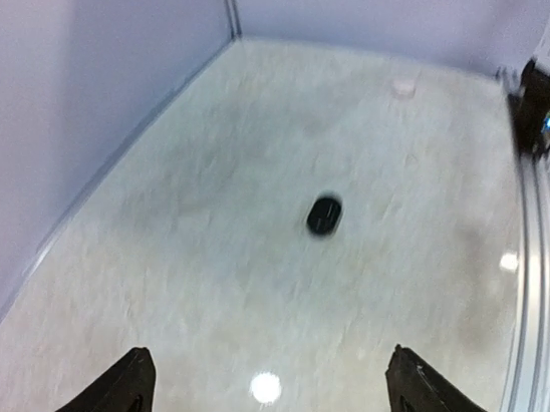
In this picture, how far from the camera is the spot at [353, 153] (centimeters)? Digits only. 54.9
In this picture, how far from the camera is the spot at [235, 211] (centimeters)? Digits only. 50.4
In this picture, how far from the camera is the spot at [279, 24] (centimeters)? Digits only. 84.5
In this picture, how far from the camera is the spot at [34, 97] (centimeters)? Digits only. 43.9
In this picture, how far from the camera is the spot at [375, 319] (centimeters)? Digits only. 38.5
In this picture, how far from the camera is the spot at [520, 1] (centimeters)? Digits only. 53.5
